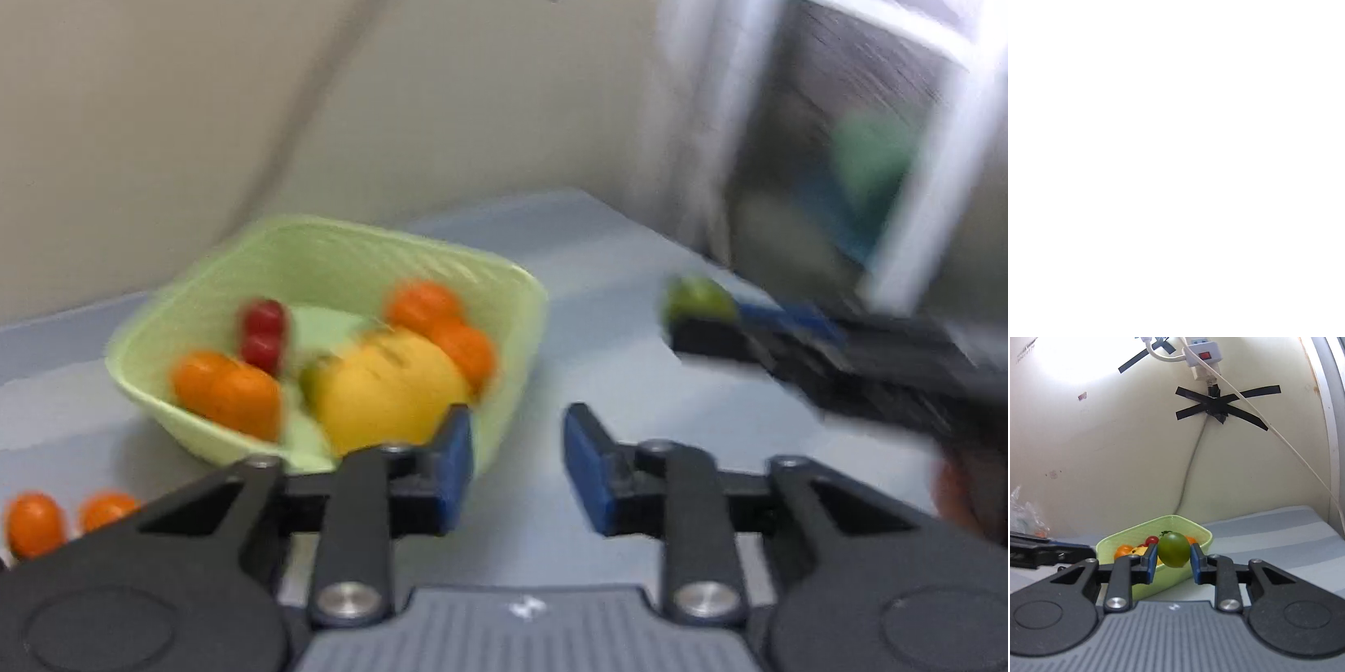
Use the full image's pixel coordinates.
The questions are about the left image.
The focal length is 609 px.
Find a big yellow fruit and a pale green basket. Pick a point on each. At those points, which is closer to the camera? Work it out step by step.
Big yellow fruit: at (391, 389), depth ~ 22.1 cm
Pale green basket: at (317, 238), depth ~ 34.9 cm
Comparison: 22.1 < 34.9
Closer to the camera: big yellow fruit
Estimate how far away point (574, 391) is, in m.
0.32
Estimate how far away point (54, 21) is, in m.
0.24
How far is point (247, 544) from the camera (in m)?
0.07
